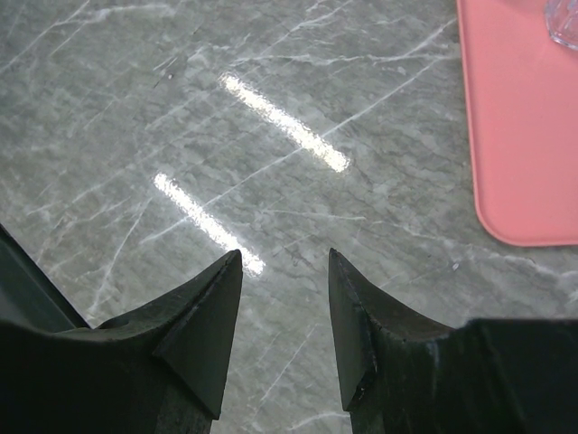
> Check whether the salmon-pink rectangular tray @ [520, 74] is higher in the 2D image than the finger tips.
yes
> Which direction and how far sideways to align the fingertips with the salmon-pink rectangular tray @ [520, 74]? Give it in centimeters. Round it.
19 centimeters to the right
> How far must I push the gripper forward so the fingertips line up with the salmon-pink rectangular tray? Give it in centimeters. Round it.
19 centimeters
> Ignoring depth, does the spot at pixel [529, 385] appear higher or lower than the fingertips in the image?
lower
